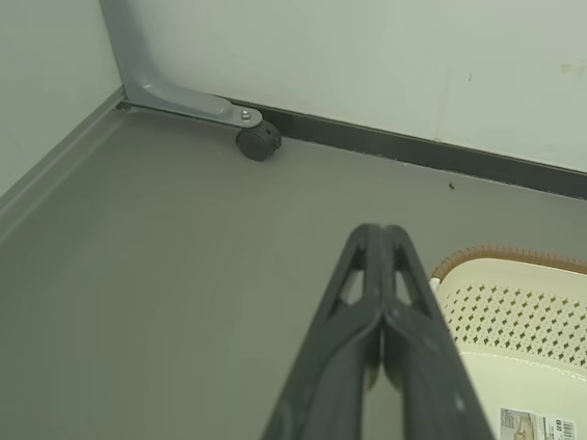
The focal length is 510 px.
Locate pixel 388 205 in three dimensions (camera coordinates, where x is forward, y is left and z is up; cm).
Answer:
(71.3, -13.7, 2.0)

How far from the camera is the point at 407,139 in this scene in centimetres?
75.1

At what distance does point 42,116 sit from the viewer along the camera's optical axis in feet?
2.155

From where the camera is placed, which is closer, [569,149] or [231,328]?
[231,328]

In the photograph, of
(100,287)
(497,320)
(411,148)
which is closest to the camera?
(497,320)

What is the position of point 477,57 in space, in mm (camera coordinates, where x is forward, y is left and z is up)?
(635, -242, 216)

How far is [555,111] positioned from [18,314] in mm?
711

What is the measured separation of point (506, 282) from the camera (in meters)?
0.487

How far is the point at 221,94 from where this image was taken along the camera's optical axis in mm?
807

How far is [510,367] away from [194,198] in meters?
0.467

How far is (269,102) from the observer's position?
2.588 ft

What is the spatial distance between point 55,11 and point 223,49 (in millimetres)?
214

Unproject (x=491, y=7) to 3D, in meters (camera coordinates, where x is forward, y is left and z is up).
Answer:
(0.587, -0.243, 0.263)

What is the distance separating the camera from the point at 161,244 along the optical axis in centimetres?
67.0

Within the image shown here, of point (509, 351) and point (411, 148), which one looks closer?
point (509, 351)

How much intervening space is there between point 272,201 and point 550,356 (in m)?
0.411

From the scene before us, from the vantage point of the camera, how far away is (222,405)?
0.525 metres

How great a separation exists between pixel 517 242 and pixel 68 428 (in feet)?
1.878

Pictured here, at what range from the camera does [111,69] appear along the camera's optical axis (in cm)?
75.4

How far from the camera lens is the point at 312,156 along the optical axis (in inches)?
31.08

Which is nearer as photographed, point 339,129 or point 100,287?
point 100,287

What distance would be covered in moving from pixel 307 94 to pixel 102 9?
29.2 centimetres

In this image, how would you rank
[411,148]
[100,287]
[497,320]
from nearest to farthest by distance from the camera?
[497,320] < [100,287] < [411,148]
